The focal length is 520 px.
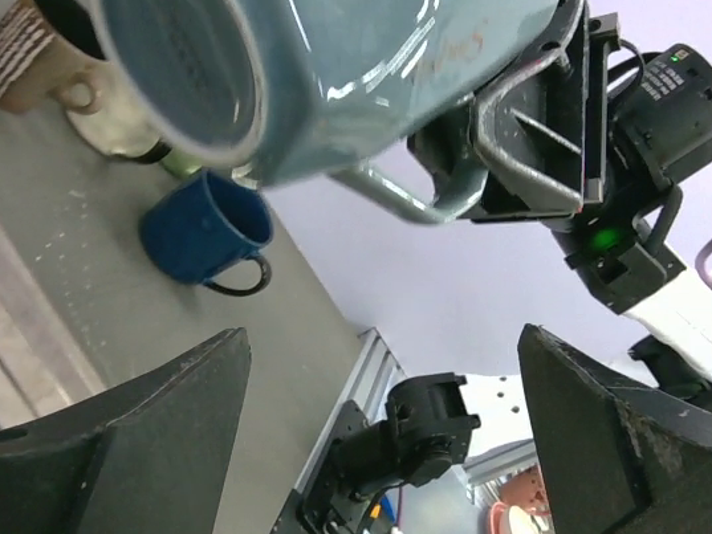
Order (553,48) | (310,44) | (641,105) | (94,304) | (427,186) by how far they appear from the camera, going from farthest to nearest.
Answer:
(427,186), (94,304), (641,105), (553,48), (310,44)

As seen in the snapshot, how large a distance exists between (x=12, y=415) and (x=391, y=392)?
31.5 centimetres

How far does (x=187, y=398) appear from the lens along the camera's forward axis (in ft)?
0.344

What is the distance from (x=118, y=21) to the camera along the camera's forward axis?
0.097 meters

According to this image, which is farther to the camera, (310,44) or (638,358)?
(638,358)

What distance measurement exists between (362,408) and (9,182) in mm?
454

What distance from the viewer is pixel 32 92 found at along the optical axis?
39.4 cm

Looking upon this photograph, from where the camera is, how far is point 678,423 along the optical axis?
7.6 centimetres

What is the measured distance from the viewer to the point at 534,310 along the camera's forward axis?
0.777 meters

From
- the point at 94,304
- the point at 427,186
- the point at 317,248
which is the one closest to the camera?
the point at 94,304

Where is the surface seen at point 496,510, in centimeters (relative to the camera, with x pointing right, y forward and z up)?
(22.8, 82.2, -39.6)

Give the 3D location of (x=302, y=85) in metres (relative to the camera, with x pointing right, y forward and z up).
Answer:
(-0.009, 0.089, 0.031)

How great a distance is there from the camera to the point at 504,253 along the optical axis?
75.5 centimetres

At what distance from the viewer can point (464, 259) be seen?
30.32 inches

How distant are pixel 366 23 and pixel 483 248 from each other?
0.694 m

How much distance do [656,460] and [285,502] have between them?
43.3 cm

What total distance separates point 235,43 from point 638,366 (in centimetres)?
54.3

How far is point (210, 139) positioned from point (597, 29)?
21.0 centimetres

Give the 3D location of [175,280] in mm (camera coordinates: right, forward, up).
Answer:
(-162, 474, -12)

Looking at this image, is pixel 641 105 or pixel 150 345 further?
pixel 150 345

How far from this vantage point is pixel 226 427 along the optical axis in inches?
5.03

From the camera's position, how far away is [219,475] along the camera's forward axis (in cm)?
12.4

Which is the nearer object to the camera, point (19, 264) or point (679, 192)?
point (679, 192)
